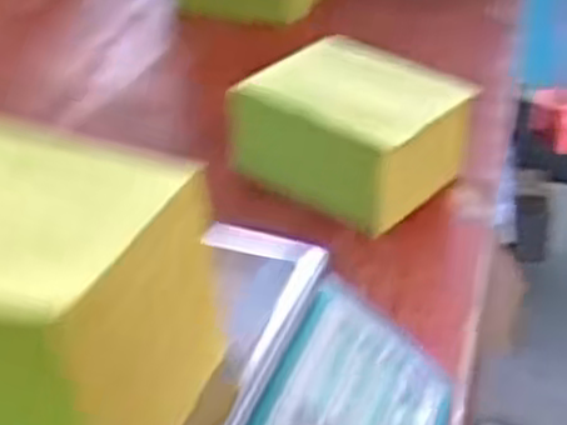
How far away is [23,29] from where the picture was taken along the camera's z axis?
108.7 cm

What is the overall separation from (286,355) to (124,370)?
13.0 centimetres

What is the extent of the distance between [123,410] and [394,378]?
7.73 inches

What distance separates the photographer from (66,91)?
102.3 centimetres

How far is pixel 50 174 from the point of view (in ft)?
1.478

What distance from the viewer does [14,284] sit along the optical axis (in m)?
0.388

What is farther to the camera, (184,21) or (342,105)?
(184,21)

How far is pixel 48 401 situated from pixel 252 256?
0.698 feet

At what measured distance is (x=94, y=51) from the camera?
3.381 feet

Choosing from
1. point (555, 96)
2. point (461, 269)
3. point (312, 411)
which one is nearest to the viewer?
point (312, 411)

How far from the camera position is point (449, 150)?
0.779 metres

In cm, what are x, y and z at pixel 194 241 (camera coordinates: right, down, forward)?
(-4.2, 1.4, 45.4)

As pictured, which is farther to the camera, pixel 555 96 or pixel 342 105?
pixel 555 96

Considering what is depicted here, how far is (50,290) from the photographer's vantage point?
1.275ft

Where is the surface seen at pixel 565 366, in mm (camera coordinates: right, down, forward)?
(567, 311, 1897)

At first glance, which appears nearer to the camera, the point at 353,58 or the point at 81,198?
the point at 81,198

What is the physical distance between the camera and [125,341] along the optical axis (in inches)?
16.49

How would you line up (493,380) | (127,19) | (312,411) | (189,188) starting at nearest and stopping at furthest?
1. (189,188)
2. (312,411)
3. (127,19)
4. (493,380)

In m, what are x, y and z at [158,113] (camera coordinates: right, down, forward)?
(-0.125, -0.100, 0.948)

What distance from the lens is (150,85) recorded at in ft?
3.112

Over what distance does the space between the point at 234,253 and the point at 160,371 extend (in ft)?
0.483

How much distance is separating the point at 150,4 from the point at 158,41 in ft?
0.198

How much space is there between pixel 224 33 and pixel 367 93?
312mm
